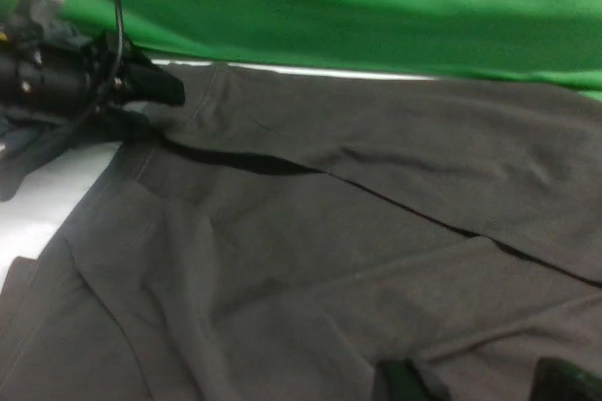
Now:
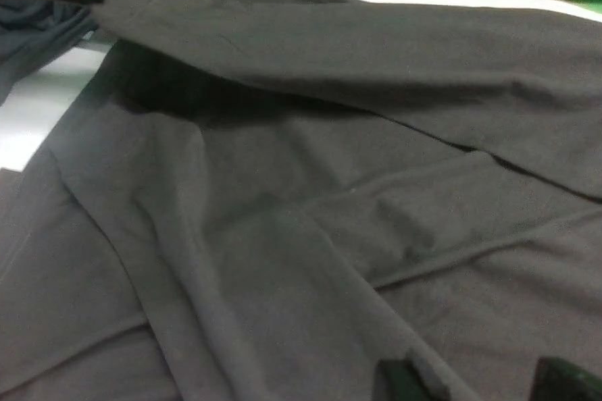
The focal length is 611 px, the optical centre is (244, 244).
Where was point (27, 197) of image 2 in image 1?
[41, 284]
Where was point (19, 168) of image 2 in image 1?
[34, 256]
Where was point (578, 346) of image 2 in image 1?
out of view
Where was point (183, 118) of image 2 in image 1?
[192, 205]
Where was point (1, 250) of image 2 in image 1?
[14, 337]
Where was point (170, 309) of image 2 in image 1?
[179, 397]
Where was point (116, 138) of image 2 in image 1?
[128, 225]
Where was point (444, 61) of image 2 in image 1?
[442, 150]
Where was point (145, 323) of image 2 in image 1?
out of view
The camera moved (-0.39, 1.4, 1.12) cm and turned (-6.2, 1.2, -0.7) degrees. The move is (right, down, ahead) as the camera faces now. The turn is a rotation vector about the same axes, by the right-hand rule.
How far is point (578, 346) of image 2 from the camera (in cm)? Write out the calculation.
Same point in image 1: out of view, so can't triangulate
Depth by eye: about 36.2 cm
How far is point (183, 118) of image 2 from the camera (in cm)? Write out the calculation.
Same point in image 1: (192, 205)
Lens distortion: small
Corrected for the turn = (192, 205) rotated by (6.2, -1.2, 0.7) degrees = (179, 137)
Disparity in y = 137 - 118 = 19 px
Pixels from centre = 137 - 244 = -107 px
Depth = (focal length * move down - pixels from centre * move ahead) / disparity = (611 * 1.4 - (-107) * 1.12) / 19 = (855.4 - (-119.84)) / 19 = 975.24 / 19 = 51.3 cm
